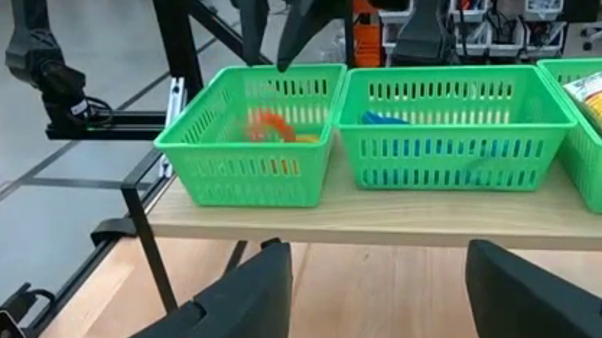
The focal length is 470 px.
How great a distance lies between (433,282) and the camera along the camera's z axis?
0.448 metres

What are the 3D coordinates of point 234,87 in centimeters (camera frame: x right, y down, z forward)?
(-5.8, -7.2, 42.2)

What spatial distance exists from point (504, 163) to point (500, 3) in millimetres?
1975

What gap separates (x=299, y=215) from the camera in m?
0.318

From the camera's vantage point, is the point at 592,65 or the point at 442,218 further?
the point at 592,65

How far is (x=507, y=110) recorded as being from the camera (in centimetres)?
37.4

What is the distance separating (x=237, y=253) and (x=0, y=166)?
2507mm

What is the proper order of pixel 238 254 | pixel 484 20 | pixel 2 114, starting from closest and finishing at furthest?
pixel 238 254 < pixel 484 20 < pixel 2 114

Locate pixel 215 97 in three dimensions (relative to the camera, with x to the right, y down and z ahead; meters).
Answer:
(-0.070, -0.059, 0.394)

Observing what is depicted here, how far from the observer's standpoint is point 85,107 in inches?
32.04

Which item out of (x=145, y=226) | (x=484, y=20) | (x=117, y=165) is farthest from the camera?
(x=117, y=165)

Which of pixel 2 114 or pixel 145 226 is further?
pixel 2 114

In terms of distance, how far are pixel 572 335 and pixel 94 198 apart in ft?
7.576

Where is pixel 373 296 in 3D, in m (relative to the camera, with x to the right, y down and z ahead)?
(0.070, 0.123, 0.441)

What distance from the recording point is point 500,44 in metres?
2.066

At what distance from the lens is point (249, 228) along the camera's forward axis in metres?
0.315

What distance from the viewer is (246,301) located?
73 millimetres

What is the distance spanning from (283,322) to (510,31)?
225.3 centimetres

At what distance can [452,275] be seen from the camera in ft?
1.485

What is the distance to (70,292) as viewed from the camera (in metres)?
0.493

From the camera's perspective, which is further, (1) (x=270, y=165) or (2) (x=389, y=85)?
(2) (x=389, y=85)

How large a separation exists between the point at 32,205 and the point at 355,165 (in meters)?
2.233

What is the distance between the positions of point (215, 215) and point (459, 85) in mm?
220
